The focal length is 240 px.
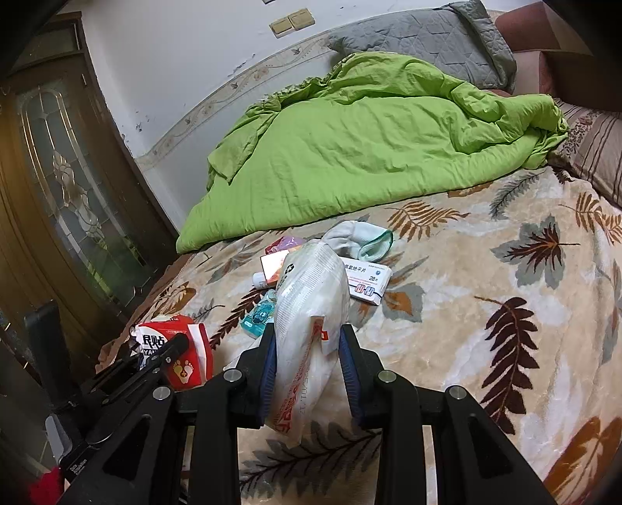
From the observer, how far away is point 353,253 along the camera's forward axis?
34.5 centimetres

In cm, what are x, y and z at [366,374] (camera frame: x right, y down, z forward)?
(2.2, 3.9, 8.0)

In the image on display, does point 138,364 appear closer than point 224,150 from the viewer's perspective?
Yes

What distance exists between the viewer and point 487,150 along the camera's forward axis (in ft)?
1.234

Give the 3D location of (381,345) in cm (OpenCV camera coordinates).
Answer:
(7.7, 7.8, 22.7)

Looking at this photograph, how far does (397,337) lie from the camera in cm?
22.5

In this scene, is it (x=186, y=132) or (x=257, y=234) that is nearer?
(x=257, y=234)

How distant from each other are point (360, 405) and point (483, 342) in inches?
6.93

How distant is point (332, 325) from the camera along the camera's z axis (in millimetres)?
115

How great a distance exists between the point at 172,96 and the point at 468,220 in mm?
1290

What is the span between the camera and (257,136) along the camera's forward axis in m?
0.642

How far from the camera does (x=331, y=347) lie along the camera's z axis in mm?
118

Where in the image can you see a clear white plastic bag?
(311, 303)

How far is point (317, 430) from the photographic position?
17.4 cm

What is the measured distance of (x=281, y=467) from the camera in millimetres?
154

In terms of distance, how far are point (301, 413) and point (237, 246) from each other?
0.557 meters

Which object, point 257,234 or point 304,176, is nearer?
point 304,176

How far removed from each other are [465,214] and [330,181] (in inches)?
12.80
